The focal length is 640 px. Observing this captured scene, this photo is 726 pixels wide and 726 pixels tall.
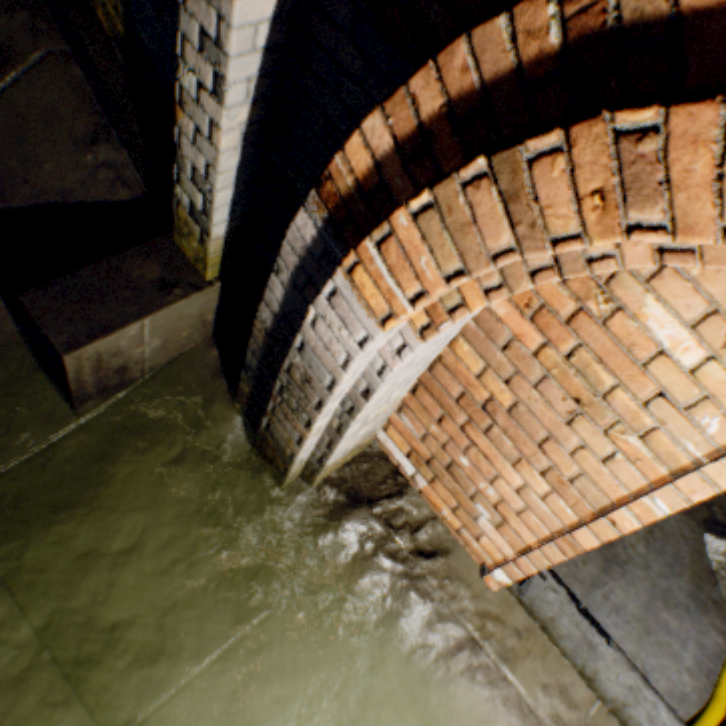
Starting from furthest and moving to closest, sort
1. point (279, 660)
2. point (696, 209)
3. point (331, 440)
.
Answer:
point (279, 660), point (331, 440), point (696, 209)

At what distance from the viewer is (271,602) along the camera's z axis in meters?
2.87

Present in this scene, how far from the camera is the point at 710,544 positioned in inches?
134

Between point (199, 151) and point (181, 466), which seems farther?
point (181, 466)

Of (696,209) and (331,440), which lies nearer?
(696,209)

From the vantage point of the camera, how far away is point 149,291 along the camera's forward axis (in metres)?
2.73

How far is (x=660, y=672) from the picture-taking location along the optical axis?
117 inches

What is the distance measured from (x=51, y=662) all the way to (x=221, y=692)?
0.74 m

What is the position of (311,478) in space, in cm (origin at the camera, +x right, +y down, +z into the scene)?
(-23, 53, 290)

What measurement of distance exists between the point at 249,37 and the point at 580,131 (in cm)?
122

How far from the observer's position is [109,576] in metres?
2.83

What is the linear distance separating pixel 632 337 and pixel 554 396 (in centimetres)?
39

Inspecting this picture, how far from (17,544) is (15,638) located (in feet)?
1.30

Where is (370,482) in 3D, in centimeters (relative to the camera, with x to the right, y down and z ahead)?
(4, 57, 303)

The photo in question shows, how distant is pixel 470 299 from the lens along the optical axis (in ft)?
5.24

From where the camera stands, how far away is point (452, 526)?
2.99 metres

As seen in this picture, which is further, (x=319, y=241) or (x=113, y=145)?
(x=113, y=145)

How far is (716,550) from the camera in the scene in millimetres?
3391

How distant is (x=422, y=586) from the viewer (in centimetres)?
285

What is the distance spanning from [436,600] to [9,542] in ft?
6.22

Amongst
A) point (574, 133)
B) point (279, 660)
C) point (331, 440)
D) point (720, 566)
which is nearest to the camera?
point (574, 133)

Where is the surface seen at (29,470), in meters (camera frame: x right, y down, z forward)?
(-1.53, 0.50, 2.96)

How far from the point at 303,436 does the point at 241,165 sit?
1029mm
